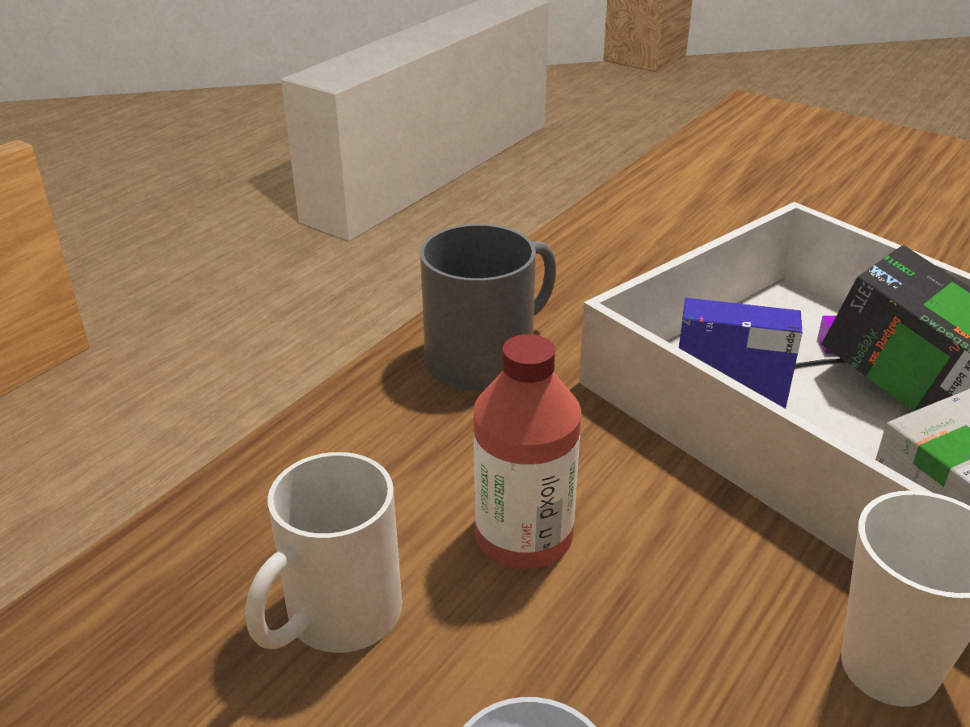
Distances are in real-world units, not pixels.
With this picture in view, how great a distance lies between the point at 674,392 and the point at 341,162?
1.730 m

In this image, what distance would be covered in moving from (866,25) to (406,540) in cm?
354.9

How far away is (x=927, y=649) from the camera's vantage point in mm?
506

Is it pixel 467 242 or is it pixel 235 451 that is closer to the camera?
pixel 235 451

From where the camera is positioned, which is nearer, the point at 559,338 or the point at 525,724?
the point at 525,724

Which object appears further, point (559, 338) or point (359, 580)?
point (559, 338)

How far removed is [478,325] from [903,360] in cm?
31.2

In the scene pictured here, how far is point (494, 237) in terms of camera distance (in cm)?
79.2

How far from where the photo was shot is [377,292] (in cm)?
222.4

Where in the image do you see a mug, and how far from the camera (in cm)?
(331,569), 53.3 cm

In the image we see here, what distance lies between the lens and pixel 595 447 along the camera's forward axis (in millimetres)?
721

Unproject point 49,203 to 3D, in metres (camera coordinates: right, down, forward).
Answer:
(-1.140, -0.420, 2.597)

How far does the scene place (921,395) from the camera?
726 mm

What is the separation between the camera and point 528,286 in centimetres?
74.8

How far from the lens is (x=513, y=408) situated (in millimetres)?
567

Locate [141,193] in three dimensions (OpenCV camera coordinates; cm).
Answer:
(-91.7, -45.3, 264.2)

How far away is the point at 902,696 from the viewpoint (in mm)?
537

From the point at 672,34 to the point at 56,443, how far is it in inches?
97.68

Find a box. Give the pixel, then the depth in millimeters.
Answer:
[744,343], 709 millimeters
